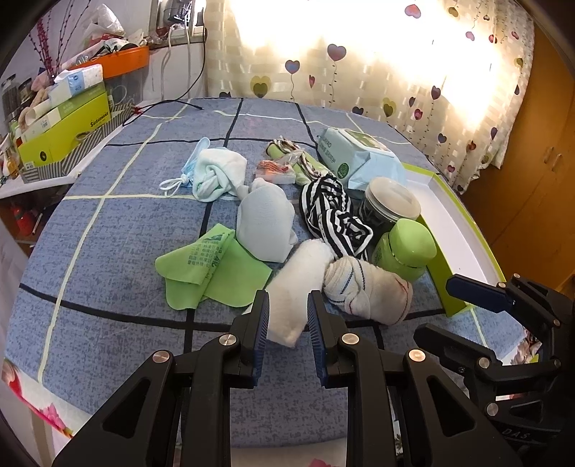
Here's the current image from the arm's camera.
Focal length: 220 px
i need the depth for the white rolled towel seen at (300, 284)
Depth: 17.6 cm.
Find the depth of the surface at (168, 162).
It's about 29.4 cm away.
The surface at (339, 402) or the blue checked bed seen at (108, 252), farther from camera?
That's the blue checked bed seen at (108, 252).
